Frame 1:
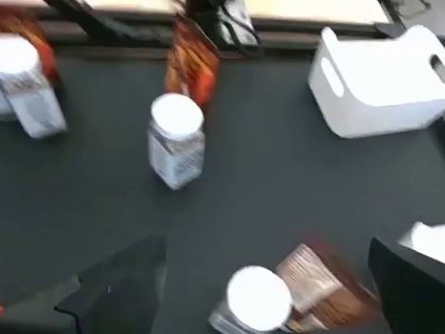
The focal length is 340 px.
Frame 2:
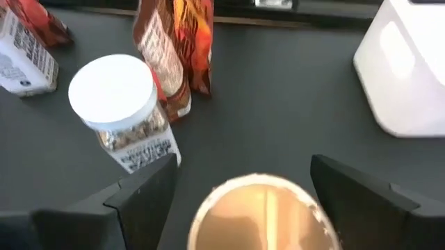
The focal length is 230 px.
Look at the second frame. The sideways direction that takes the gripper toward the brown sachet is left.
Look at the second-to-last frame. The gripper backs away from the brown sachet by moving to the left.
